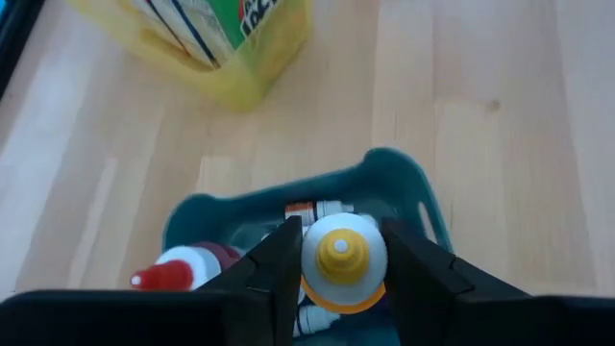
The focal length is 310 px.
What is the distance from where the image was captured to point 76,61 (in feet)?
1.063

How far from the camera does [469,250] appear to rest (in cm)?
20.8

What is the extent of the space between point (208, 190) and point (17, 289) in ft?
0.579

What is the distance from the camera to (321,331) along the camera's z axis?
0.192 meters

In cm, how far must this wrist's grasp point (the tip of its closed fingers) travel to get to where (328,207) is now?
10.4

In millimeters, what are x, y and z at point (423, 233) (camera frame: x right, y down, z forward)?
(67, 34, 184)

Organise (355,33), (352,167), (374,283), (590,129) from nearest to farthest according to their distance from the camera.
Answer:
(374,283)
(352,167)
(590,129)
(355,33)

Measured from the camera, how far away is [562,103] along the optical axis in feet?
0.748

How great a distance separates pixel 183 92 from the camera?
289 millimetres

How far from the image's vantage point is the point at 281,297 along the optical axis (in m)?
0.066

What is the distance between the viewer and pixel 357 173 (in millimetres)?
199

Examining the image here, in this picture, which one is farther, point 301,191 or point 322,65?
point 322,65

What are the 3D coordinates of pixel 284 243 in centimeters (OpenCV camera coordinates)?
(-0.7, 1.8, 8.1)

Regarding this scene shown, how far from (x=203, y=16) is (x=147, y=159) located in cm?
14.1

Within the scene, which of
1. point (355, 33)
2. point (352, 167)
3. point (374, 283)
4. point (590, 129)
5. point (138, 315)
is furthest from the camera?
point (355, 33)

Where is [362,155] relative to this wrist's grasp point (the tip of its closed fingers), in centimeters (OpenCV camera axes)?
(3.0, -3.5, 13.1)

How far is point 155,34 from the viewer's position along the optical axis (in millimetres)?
274

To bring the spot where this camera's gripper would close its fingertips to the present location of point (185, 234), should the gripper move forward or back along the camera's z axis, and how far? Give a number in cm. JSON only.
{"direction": "forward", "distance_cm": 7.8}

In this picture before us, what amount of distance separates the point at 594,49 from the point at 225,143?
0.300 m

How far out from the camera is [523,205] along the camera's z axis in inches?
8.29

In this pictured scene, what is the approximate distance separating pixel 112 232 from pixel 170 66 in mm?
151

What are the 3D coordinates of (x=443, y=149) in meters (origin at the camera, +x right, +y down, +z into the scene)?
(0.099, -0.020, 0.232)

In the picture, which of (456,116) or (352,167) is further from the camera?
(456,116)

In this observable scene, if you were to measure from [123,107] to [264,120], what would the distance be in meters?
0.144

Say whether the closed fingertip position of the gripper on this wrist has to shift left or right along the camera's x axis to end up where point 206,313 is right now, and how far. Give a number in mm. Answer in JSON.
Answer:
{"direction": "left", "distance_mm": 22}

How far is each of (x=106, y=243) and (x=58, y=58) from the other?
223 mm
